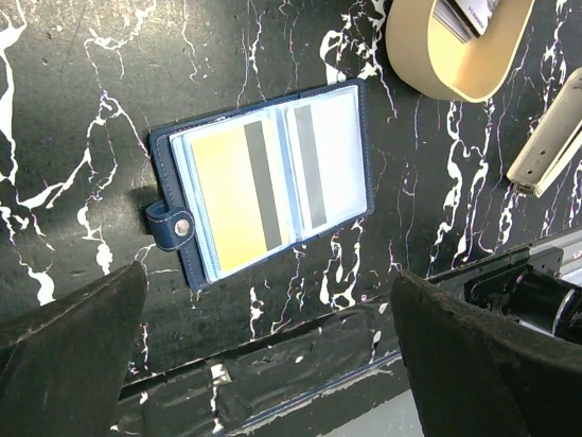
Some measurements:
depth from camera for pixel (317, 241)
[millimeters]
316 millimeters
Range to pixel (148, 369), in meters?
0.263 meters
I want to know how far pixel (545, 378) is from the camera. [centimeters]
6.6 centimeters
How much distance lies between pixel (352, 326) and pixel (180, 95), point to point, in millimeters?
245 millimeters
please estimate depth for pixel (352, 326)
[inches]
14.5 inches
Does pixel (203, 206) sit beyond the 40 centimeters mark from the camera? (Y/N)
N
